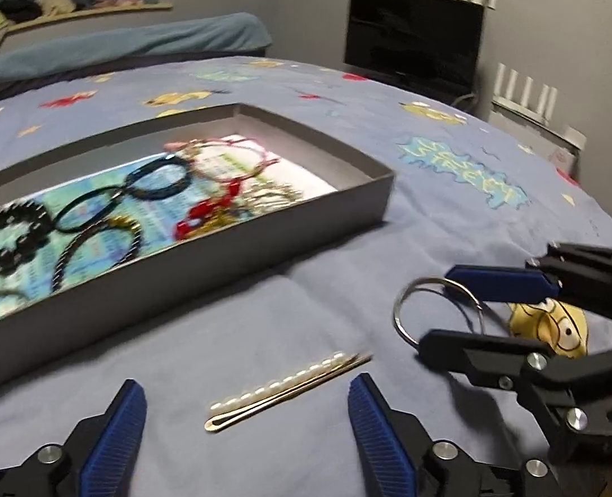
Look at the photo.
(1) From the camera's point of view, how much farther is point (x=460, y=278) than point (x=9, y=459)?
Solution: 9.3 cm.
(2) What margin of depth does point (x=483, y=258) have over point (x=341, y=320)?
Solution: 5.2 cm.
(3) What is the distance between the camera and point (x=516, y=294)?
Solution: 14.9 cm.
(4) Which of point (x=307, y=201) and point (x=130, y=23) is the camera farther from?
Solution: Point (x=130, y=23).
